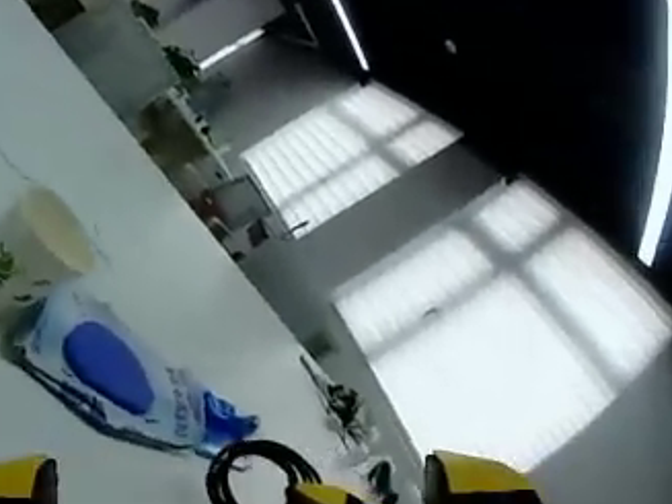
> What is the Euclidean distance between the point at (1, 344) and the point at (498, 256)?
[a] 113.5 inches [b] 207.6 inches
a
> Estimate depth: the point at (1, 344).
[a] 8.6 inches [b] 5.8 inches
a
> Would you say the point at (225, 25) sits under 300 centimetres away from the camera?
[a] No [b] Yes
a
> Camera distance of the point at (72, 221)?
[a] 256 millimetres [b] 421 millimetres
a
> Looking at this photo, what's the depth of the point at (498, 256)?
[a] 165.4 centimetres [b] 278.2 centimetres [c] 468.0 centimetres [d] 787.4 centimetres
b
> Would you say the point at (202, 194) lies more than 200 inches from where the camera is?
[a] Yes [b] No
b
